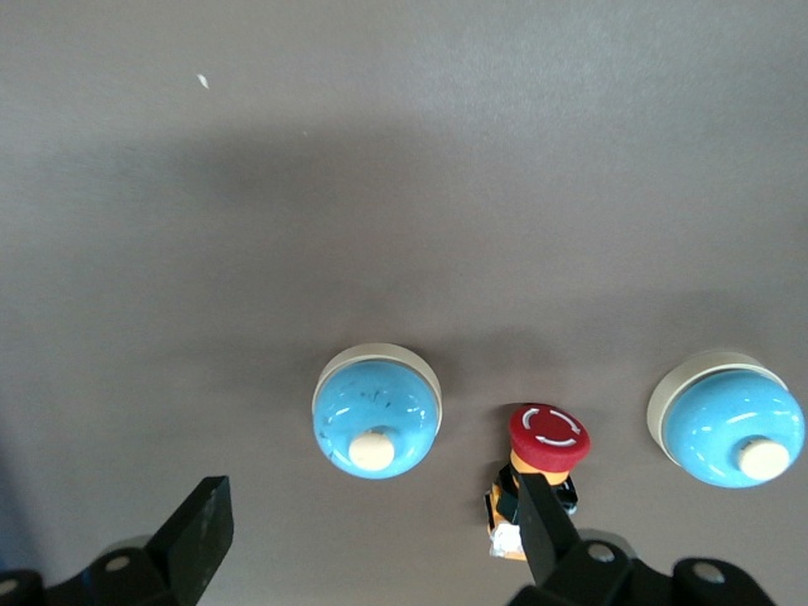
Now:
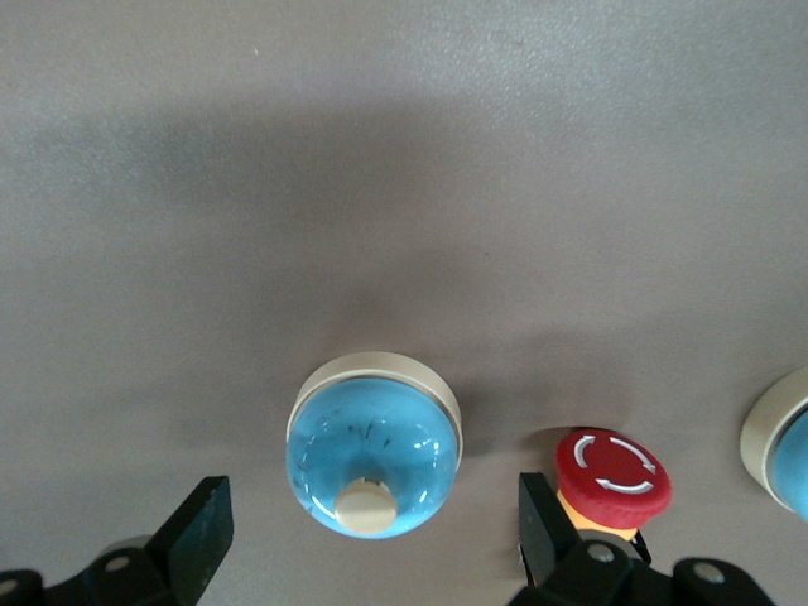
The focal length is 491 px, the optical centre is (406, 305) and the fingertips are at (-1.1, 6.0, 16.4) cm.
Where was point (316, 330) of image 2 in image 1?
[330, 321]
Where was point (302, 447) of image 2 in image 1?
[326, 408]
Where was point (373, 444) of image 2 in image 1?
[378, 406]
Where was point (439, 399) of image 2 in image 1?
[426, 378]
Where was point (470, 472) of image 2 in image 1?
[446, 435]
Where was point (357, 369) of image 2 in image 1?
[366, 354]
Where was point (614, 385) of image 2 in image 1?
[553, 372]
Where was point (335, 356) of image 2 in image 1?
[349, 344]
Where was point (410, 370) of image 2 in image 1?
[405, 356]
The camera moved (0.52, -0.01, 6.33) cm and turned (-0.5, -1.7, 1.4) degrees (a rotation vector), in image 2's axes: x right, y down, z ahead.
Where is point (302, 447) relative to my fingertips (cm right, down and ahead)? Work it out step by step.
Match in image 1: (326, 408)
Lens distortion: small
Corrected for the turn = (326, 408) rotated by (0.5, 1.7, -1.4) degrees = (343, 405)
Disparity in y = 405 − 447 = -42 px
Pixels from centre = 405 − 305 = 100 px
Depth = (focal length × move down − pixels from centre × move ahead) ÷ disparity = (491 × (-0.01) − 100 × 6.33) ÷ (-42) = (-4.91 − 633) ÷ (-42) = -637.91 ÷ (-42) = 15.2 cm
Right of the camera = (x − centre x) × depth ÷ focal length = (302 − 406) × 15.2 ÷ 491 = -3.2 cm
Down from the camera = (y − centre y) × depth ÷ focal length = (447 − 305) × 15.2 ÷ 491 = 4.4 cm
From the fingertips = (right, down, depth) − fingertips = (-3.2, 4.4, 15.2) − (-1.1, 6.0, 16.4) = (-2.1, -1.6, -1.2) cm
Between the fingers? maybe
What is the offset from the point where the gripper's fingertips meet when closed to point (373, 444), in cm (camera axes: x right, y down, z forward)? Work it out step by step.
Match in image 1: (378, 406)
Lens distortion: small
Corrected for the turn = (378, 406) rotated by (0.5, 1.7, -1.4) degrees = (395, 402)
Disparity in y = 402 − 444 = -42 px
Pixels from centre = 402 − 305 = 97 px
Depth = (focal length × move down − pixels from centre × move ahead) ÷ disparity = (491 × (-0.01) − 97 × 6.33) ÷ (-42) = (-4.91 − 614.01) ÷ (-42) = -618.92 ÷ (-42) = 14.7 cm
Right of the camera = (x − centre x) × depth ÷ focal length = (373 − 406) × 14.7 ÷ 491 = -1.0 cm
Down from the camera = (y − centre y) × depth ÷ focal length = (444 − 305) × 14.7 ÷ 491 = 4.2 cm
From the fingertips = (right, down, depth) − fingertips = (-1.0, 4.2, 14.7) − (-1.1, 6.0, 16.4) = (0.1, -1.8, -1.7) cm
Between the fingers? no
